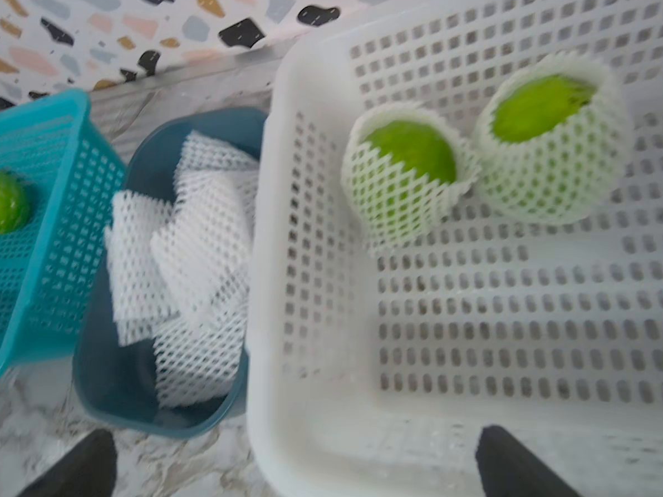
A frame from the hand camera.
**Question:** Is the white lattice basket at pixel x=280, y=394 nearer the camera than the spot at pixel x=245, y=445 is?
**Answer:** yes

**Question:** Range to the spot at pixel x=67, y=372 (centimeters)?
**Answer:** Roughly 37.2cm from the viewpoint.

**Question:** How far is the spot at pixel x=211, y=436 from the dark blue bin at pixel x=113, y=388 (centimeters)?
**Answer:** approx 8.8cm

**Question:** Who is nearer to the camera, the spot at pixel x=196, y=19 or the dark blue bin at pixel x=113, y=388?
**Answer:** The nearer one is the dark blue bin at pixel x=113, y=388.

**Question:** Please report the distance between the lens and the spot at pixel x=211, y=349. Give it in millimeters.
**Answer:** It's about 294mm away.

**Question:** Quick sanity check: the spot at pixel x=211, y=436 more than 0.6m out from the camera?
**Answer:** no

